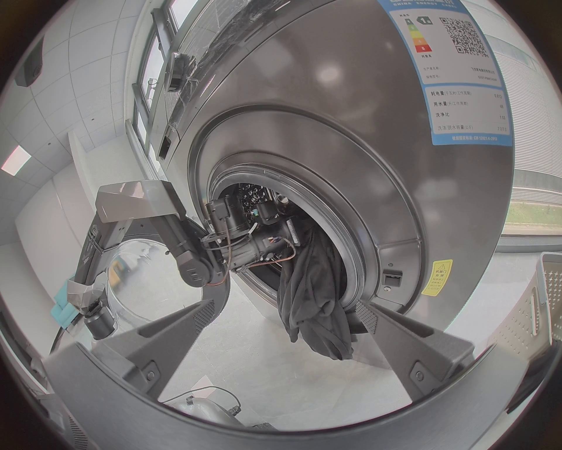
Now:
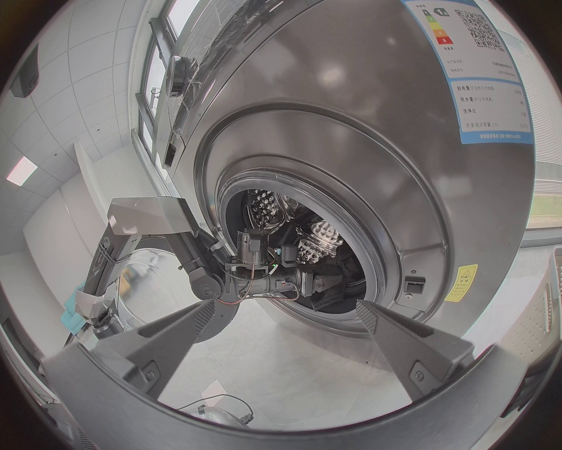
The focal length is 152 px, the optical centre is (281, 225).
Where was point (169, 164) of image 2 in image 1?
[163, 157]
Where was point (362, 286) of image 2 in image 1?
[345, 279]
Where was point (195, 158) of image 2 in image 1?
[189, 151]
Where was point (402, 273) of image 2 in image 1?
[380, 266]
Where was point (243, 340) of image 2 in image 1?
[232, 333]
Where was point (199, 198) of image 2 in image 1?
[191, 190]
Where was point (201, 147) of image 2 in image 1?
[196, 141]
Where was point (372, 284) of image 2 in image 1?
[352, 276]
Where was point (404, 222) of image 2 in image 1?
[382, 219]
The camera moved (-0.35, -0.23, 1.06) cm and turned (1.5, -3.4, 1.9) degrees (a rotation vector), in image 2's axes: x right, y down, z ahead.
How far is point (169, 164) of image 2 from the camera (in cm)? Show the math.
In image 1: (163, 157)
Lens distortion: too large to triangulate
Depth ≈ 30.8 cm
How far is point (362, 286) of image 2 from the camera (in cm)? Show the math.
In image 1: (345, 279)
Lens distortion: too large to triangulate
Depth ≈ 26.4 cm
